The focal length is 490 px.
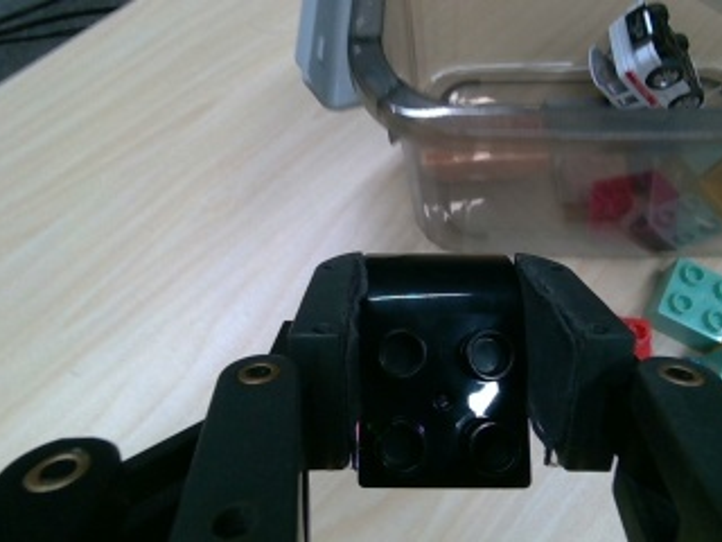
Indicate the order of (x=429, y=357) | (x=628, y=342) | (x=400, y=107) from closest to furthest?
(x=628, y=342) → (x=429, y=357) → (x=400, y=107)

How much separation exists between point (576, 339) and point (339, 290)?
0.04m

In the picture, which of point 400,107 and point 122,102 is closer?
point 400,107

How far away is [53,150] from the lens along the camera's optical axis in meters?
0.31

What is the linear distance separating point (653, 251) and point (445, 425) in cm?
19.1

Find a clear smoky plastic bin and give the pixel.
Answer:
(594, 168)

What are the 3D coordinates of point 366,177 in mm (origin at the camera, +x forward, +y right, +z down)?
(279, 4, -53)

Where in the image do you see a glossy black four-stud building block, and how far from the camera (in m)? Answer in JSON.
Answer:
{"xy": [441, 369], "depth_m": 0.091}

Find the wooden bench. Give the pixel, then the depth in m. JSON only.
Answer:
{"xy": [120, 224], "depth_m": 0.286}

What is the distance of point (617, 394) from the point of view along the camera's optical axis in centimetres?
7.3

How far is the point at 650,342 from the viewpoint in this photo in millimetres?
211

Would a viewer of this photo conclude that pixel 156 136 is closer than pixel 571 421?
No

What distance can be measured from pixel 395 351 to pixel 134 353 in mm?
206

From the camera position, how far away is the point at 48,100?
0.33m

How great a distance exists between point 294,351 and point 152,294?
21.5cm

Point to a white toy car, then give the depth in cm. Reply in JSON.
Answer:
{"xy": [653, 50], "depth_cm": 21.8}

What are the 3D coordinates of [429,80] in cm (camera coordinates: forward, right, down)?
(29.7, 4.3, -11.7)

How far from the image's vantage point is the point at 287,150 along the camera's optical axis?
29.2cm

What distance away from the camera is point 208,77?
320 mm

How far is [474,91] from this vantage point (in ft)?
0.95

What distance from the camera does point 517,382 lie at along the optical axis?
91 millimetres
